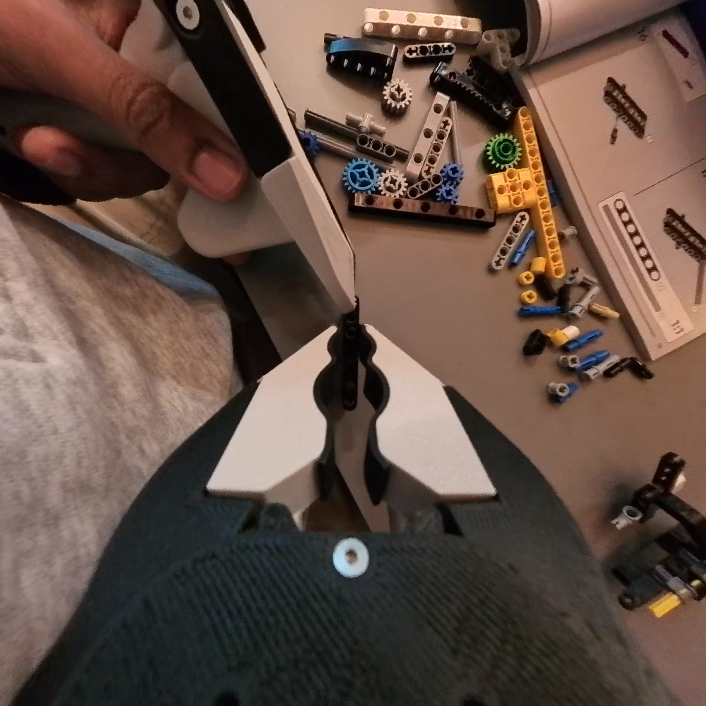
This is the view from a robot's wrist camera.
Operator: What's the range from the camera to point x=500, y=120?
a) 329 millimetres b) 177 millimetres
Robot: b) 177 millimetres
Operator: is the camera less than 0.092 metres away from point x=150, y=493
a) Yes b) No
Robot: a) Yes
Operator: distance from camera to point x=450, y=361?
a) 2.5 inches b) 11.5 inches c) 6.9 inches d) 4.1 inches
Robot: c) 6.9 inches
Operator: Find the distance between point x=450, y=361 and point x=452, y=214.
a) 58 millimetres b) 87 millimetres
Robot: b) 87 millimetres
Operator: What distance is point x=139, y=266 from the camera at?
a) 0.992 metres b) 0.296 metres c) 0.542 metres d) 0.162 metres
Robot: d) 0.162 metres
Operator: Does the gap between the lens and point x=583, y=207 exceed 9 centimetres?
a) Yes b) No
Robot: a) Yes
